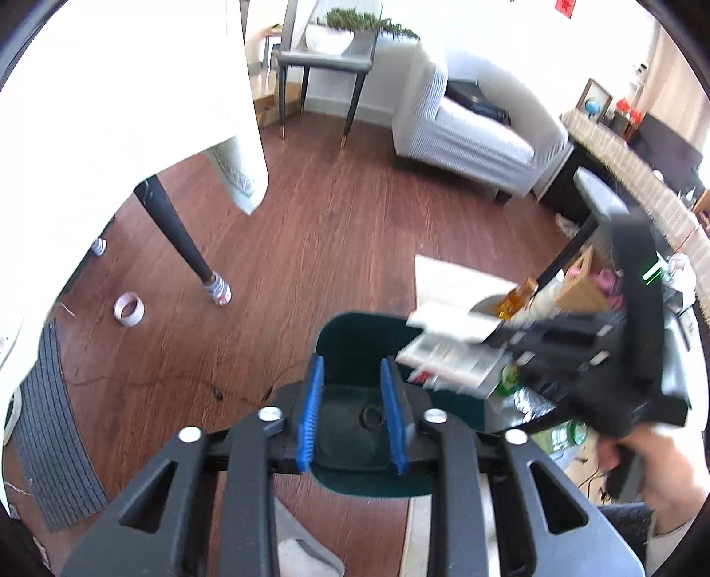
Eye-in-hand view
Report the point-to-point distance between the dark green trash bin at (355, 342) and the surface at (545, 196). about 1674 mm
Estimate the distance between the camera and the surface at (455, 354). about 197 mm
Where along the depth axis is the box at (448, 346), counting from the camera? about 205 mm
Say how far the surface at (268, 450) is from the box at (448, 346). about 172 mm
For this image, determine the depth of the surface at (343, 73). about 1159 mm
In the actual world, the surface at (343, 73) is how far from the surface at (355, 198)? about 926 mm
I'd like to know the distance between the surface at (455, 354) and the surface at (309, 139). about 1265 mm
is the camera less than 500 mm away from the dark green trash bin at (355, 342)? yes
